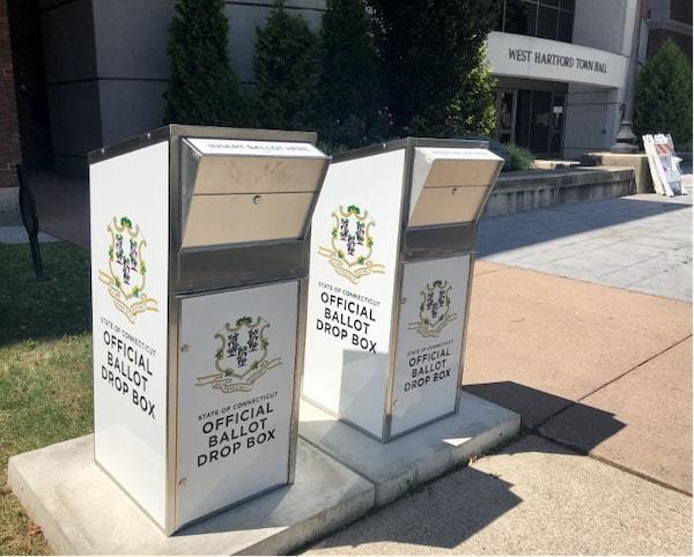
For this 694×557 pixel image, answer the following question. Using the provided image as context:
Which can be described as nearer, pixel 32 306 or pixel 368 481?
pixel 368 481

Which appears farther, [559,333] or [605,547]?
[559,333]

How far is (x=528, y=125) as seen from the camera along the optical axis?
1093 inches

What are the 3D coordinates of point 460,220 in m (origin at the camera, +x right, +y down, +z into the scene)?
(0.59, -0.30, 3.37)

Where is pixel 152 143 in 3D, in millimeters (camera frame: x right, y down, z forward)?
(-672, -465, 2244)

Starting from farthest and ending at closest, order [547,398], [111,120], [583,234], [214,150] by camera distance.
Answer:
[111,120] > [583,234] > [547,398] > [214,150]

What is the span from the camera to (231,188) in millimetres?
2236

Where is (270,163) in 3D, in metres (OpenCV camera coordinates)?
(-0.27, -0.40, 2.28)

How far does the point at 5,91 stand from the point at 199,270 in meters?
9.04

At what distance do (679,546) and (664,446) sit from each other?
98cm

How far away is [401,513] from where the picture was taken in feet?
9.80

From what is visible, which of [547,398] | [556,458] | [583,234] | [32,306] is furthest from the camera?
[583,234]

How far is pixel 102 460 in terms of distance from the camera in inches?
117

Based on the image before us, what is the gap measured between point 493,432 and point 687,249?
7.37 meters

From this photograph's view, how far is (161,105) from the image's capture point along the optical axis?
13164 millimetres

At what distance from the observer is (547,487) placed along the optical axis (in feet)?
10.7

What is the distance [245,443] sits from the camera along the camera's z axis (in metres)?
2.72

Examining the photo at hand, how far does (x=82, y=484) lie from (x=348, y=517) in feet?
3.89

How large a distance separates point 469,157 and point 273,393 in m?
1.41

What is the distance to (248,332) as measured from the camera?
101 inches

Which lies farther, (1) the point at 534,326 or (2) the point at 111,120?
(2) the point at 111,120

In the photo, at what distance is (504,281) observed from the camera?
291 inches

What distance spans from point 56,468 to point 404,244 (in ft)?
6.35
